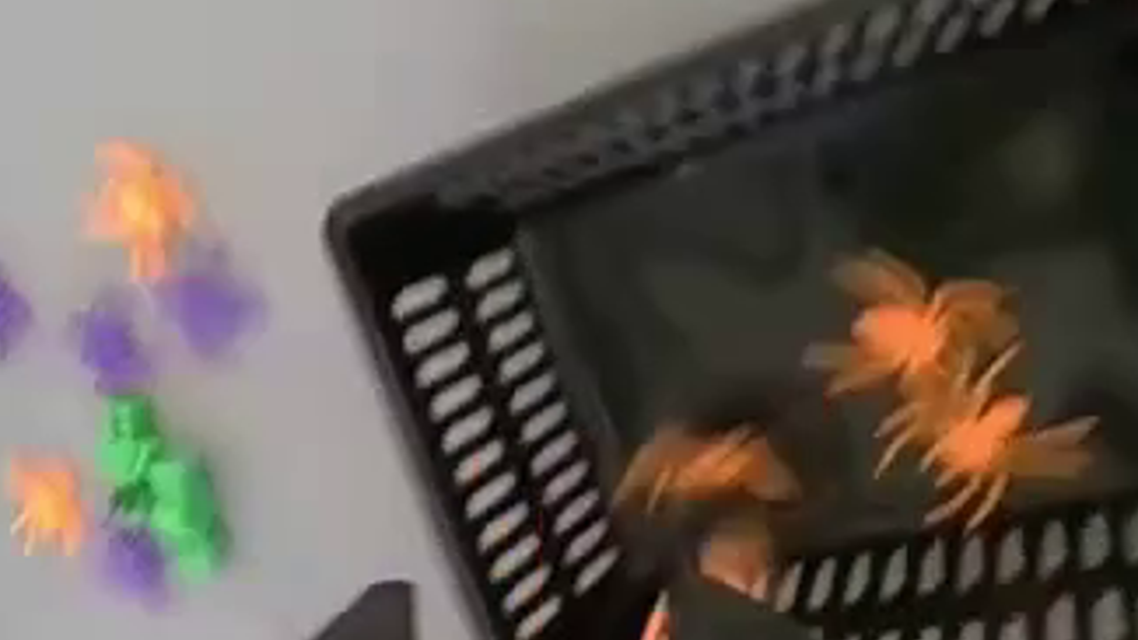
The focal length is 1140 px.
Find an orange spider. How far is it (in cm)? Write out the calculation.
Location: (915, 330)
Edges: (885, 254), (919, 376)
Size in pixels = √((919 − 885)² + (376 − 254)²) = 127 px
True size ≈ 2.3 cm
Depth = focal length × true size / size in pixels = 1140 × 2.3 / 127 = 20.6 cm
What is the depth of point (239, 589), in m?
0.313
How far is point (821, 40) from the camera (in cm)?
17.3
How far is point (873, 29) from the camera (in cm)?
17.5
